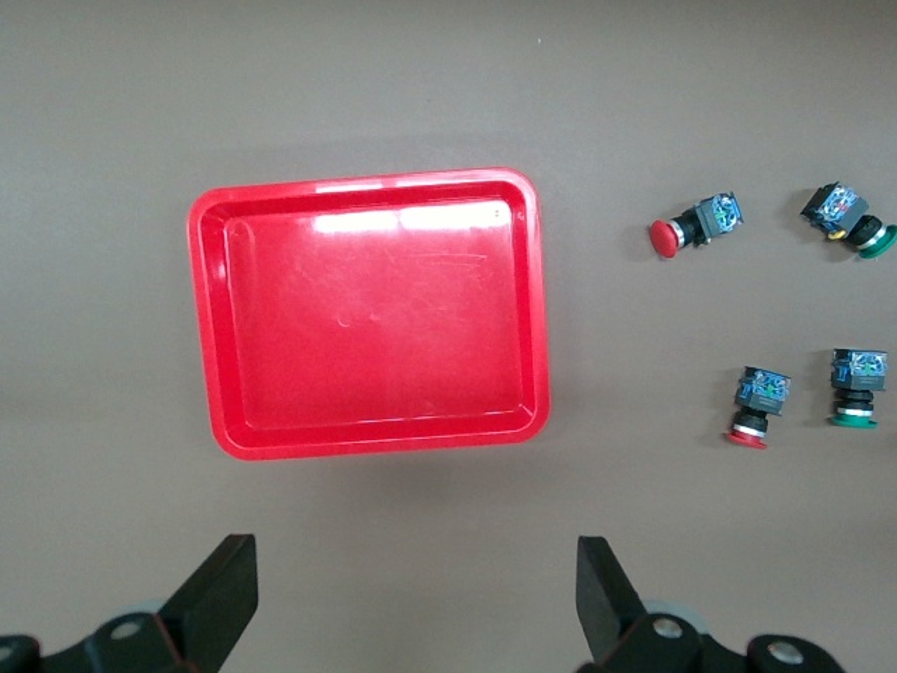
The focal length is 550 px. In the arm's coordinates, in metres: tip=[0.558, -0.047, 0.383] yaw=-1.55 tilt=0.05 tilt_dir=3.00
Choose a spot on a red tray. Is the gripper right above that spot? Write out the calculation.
Red tray: at (372, 307)
Where the gripper would land: (446, 350)
Offset right in the image: about -0.072 m
Offset up in the image: about 0.045 m
Image right, in the arm's axes = (cos(yaw), sin(yaw)) = (cos(-1.55), sin(-1.55)) = (0.021, -1.000)
Image up, in the arm's axes = (-sin(yaw), cos(yaw)) = (1.000, 0.021)
Move = offset right * image right + offset up * image up = -0.072 * (0.021, -1.000) + 0.045 * (1.000, 0.021) = (0.043, 0.073) m
New position = tip + move = (0.558, -0.047) + (0.043, 0.073) = (0.601, 0.026) m
Length of the move = sqrt(0.043^2 + 0.073^2) = 0.085 m
Lined up (within 0.02 m)? 0.085 >= 0.02, so no
